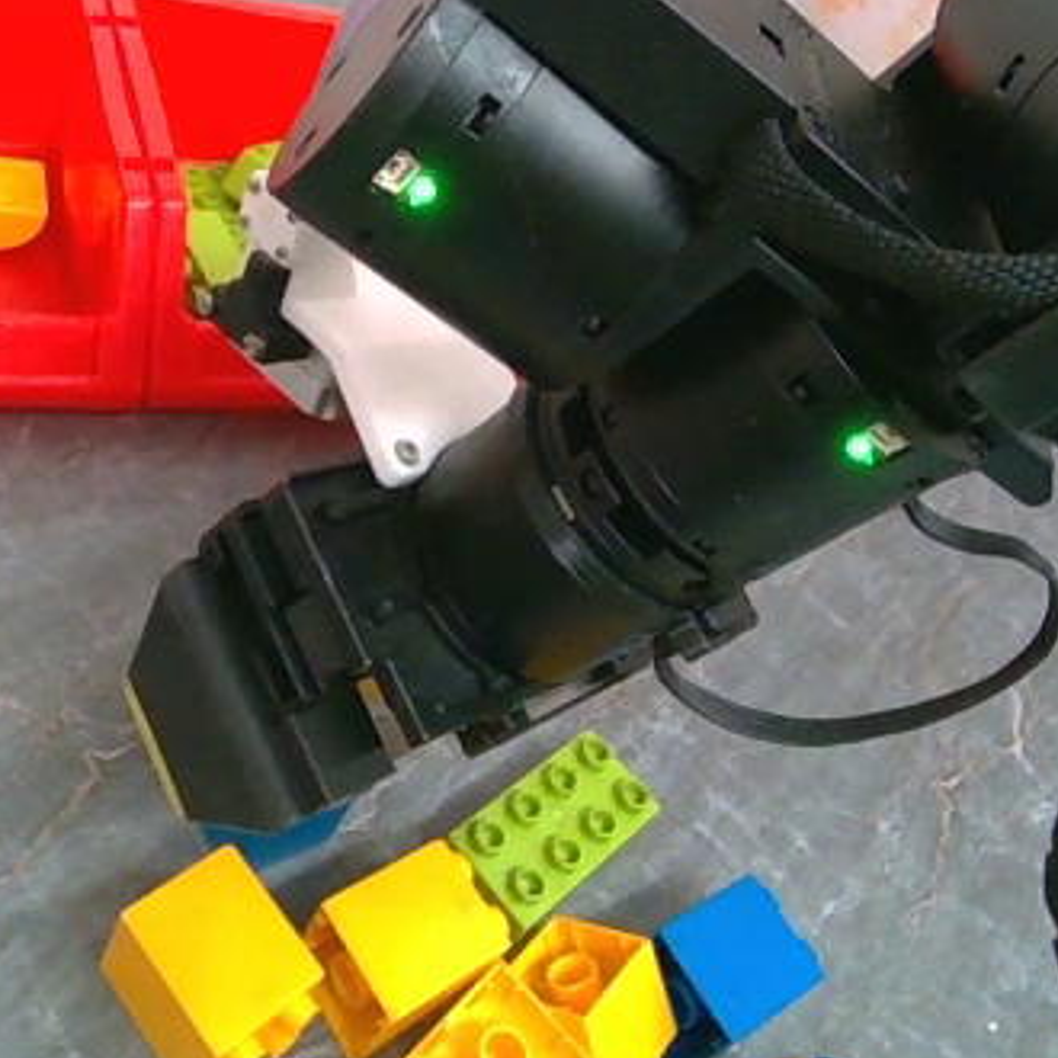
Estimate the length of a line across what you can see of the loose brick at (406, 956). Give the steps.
True span: about 3.4 cm
Edges: (357, 882), (439, 1005)
Span in the image = sqrt((439 - 357)^2 + (1005 - 882)^2) = 148 px
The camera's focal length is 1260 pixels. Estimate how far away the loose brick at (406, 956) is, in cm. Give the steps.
Distance from the camera = focal length * true span / span in the image = 1260 * 3.4 / 148 = 28.9 cm
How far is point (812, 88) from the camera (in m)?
0.19
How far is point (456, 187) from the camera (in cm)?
18.5
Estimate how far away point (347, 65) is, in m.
0.21
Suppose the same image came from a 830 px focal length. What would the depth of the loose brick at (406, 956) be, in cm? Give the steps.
Distance from the camera = focal length * true span / span in the image = 830 * 3.4 / 148 = 19.1 cm
